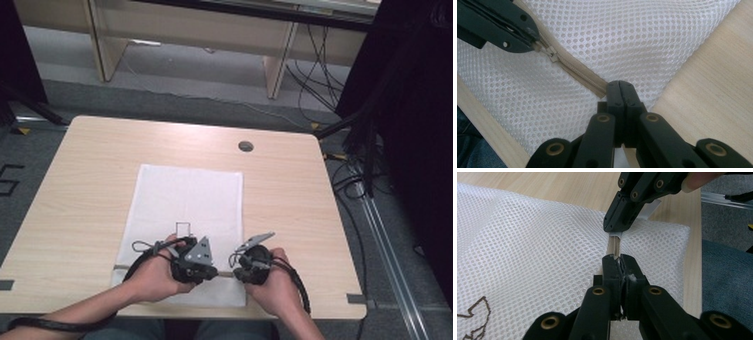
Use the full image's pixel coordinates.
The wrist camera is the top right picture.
### Tell which is farther away: the spot at (510, 45) or the spot at (700, 34).
The spot at (700, 34).

### Along the viewing direction, how far away is the tan zipper at (576, 71), in centimetres?
10.7 cm.

### How far is it from the tan zipper at (576, 71) over to the spot at (510, 45), in centimetres?
4.3 cm.

### Guess how far the spot at (717, 131) is from the lens. (Unit: centimetres)
10.8 cm.

### The spot at (649, 97): less than 7.6 cm from camera?
No.

### Where along the depth axis is the spot at (580, 118), counting from the camera, in centimetres?
9.9 cm.

### Give me the depth of the spot at (703, 20). (Unit: centimetres)
11.5 cm.

### please estimate depth for the spot at (478, 83)
(Unit: centimetres)
11.6 cm.

